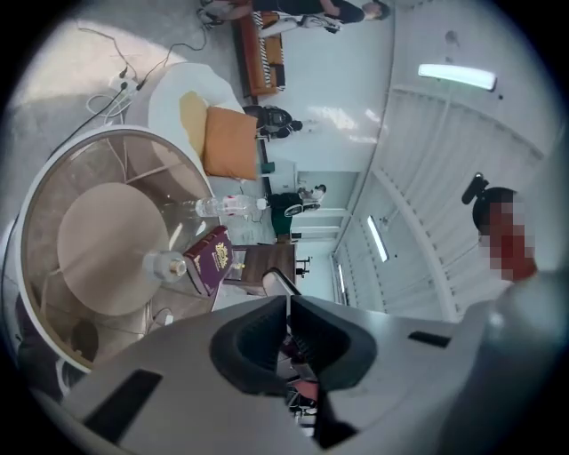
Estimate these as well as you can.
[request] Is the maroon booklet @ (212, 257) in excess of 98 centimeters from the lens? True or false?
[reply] False.
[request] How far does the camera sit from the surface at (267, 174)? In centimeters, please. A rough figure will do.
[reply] Close to 295 centimeters.
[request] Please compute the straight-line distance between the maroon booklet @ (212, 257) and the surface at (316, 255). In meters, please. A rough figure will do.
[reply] Roughly 5.51 meters.
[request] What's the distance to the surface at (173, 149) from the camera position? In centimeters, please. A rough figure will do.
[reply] It's 28 centimeters away.
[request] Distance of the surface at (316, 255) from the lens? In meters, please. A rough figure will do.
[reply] Approximately 5.61 meters.
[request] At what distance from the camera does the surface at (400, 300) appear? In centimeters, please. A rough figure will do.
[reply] The surface at (400, 300) sits about 208 centimeters away.
